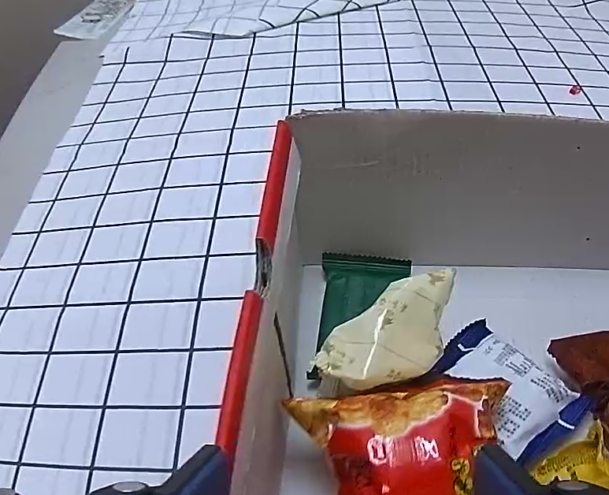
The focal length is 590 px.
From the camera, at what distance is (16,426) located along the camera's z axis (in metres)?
0.308

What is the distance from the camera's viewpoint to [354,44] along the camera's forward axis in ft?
2.027

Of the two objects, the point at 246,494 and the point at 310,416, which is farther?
the point at 310,416

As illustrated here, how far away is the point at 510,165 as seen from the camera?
0.314 metres

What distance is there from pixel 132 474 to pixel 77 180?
0.281 metres

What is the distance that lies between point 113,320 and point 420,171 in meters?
0.209

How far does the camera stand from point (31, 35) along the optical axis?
101.1cm

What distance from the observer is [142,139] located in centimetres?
50.9

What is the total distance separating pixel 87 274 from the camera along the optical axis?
0.393 metres

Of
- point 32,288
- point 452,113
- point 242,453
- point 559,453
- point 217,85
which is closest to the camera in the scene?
point 242,453

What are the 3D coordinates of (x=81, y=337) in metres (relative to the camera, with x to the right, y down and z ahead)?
(-0.142, 0.054, 0.352)

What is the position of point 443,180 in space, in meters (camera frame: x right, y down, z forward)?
(0.077, -0.039, 0.324)

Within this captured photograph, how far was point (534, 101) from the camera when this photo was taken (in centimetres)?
51.6

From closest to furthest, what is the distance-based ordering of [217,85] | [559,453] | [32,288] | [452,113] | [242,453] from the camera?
1. [242,453]
2. [559,453]
3. [452,113]
4. [32,288]
5. [217,85]

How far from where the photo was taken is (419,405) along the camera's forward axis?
22.6 centimetres

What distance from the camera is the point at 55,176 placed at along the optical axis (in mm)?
485

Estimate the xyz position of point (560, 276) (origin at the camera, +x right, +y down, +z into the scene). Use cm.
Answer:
(16.4, 1.6, 35.4)

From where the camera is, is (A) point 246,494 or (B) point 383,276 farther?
(B) point 383,276

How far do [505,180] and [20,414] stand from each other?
315 mm

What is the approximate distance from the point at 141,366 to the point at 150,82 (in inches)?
14.21

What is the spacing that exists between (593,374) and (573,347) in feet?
0.063

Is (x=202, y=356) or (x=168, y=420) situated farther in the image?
(x=202, y=356)

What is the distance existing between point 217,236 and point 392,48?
32.4cm
